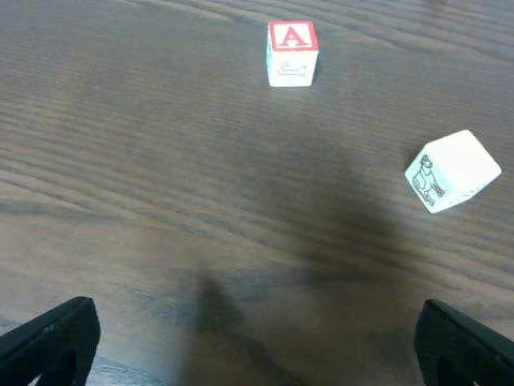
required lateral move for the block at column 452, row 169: right
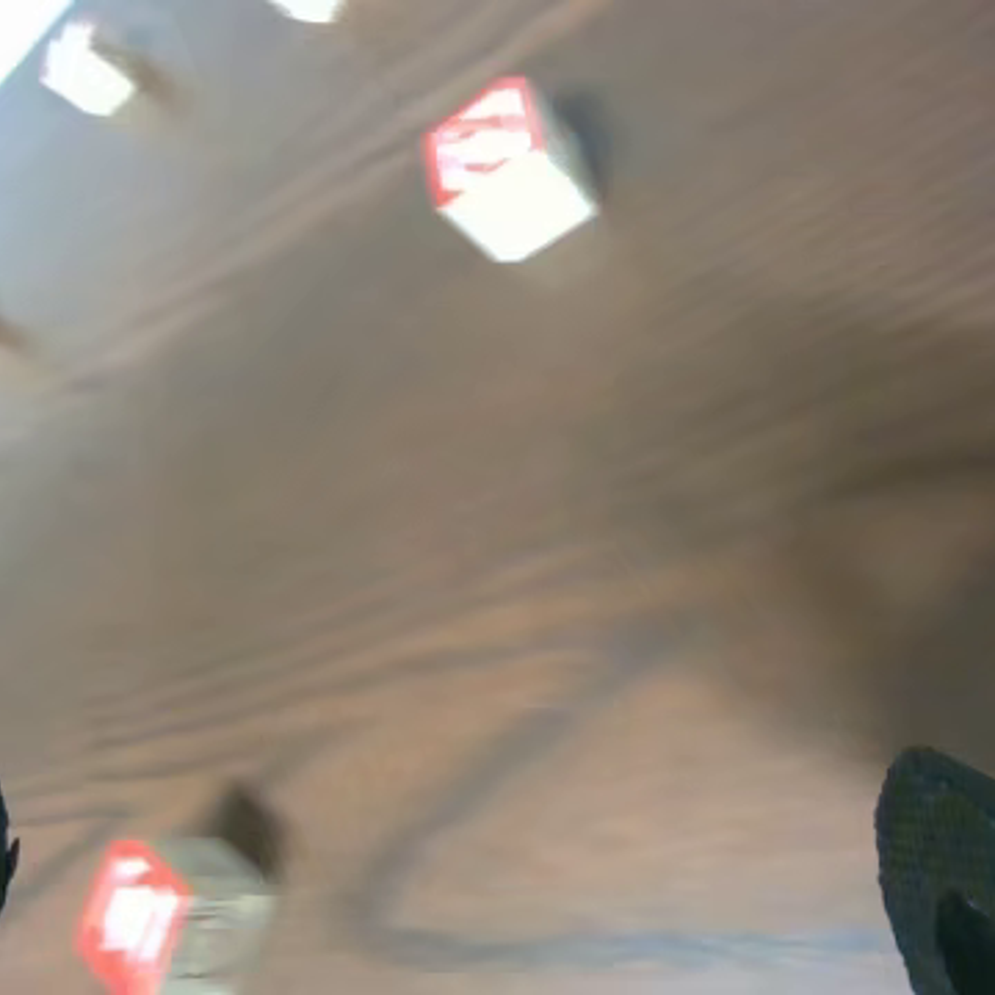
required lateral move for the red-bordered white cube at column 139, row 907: left
